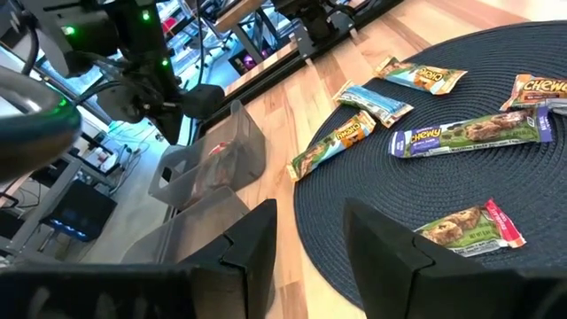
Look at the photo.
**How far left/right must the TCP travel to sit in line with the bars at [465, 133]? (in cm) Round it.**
Probably 17 centimetres to the right.

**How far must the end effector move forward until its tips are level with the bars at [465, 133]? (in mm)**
Estimated 183 millimetres.

